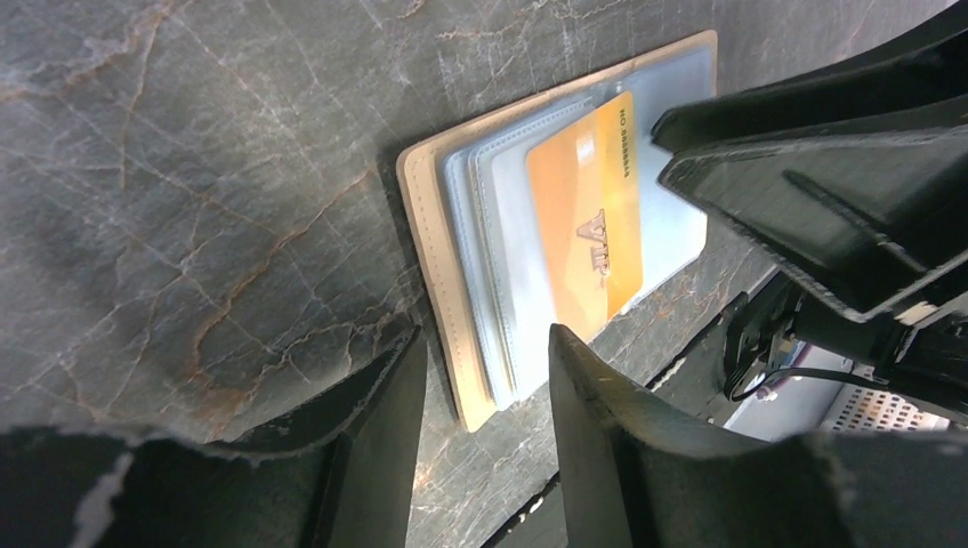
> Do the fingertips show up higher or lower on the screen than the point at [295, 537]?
higher
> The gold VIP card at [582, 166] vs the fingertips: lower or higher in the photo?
higher
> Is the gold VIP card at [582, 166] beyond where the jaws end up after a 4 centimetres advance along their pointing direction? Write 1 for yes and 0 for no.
1
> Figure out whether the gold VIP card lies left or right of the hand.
right
